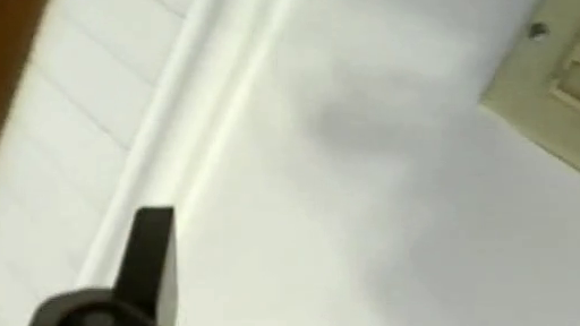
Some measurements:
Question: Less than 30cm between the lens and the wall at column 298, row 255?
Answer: nope

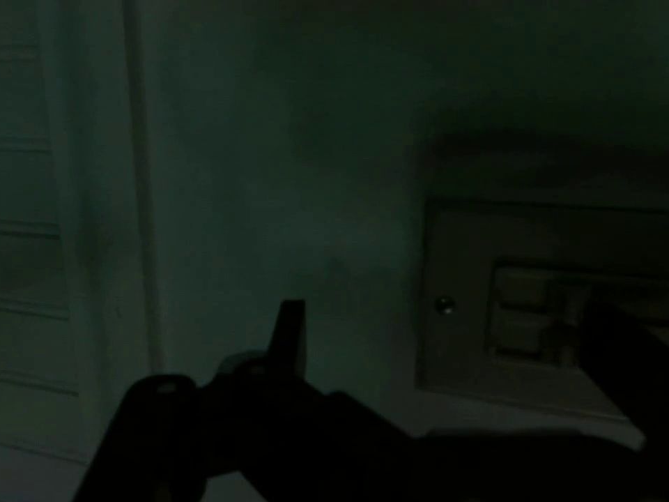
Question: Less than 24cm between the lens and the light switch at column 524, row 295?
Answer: yep

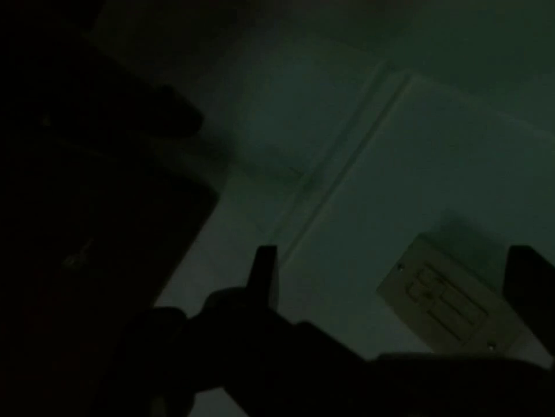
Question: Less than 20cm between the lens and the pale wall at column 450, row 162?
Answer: nope

